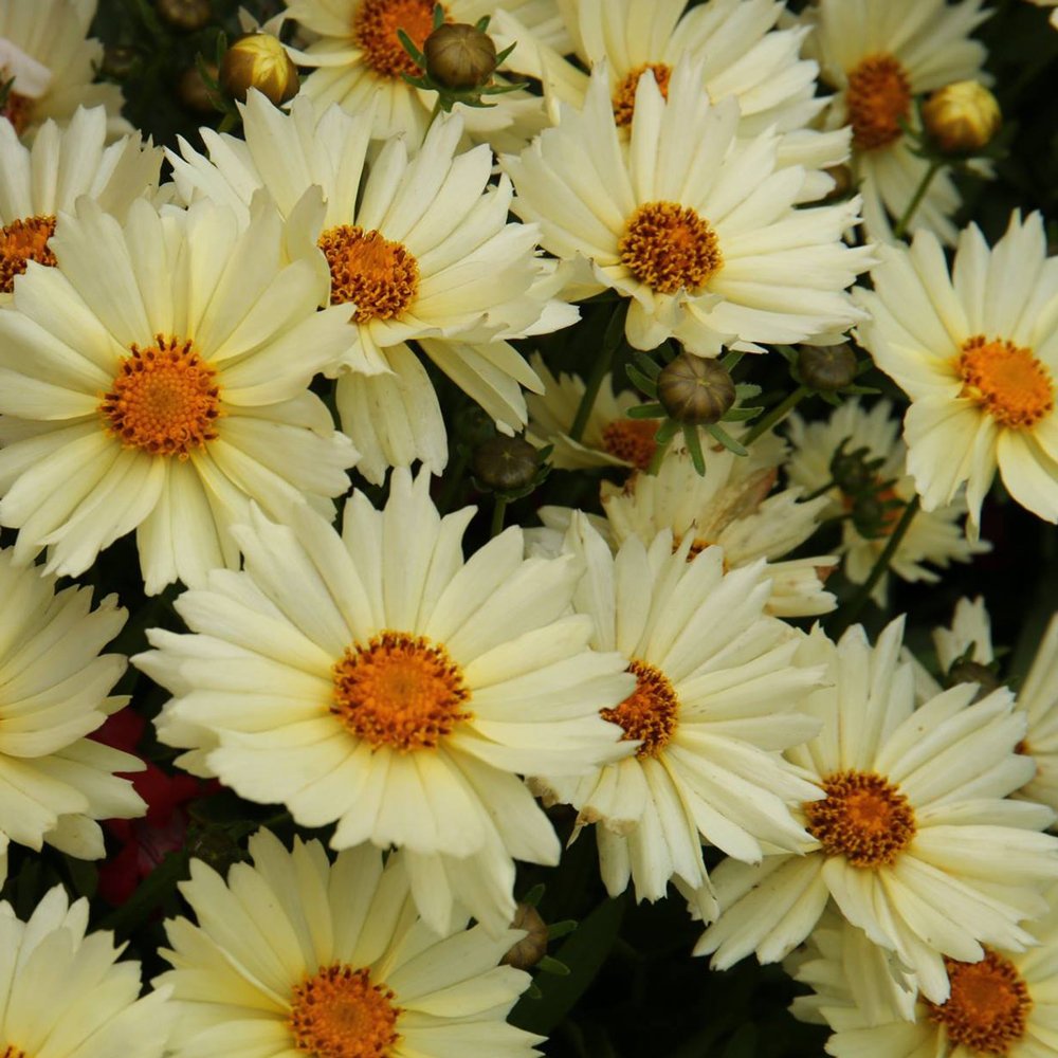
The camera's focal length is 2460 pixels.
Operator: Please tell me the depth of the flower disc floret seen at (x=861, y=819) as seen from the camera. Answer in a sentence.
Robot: Looking through the camera, the flower disc floret seen at (x=861, y=819) is about 0.278 m away.
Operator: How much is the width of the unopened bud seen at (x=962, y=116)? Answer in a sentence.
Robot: The real width of the unopened bud seen at (x=962, y=116) is roughly 0.010 m.
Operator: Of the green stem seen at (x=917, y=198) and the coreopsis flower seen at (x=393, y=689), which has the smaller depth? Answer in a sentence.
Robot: Of the green stem seen at (x=917, y=198) and the coreopsis flower seen at (x=393, y=689), the one in front from the camera's view is the coreopsis flower.
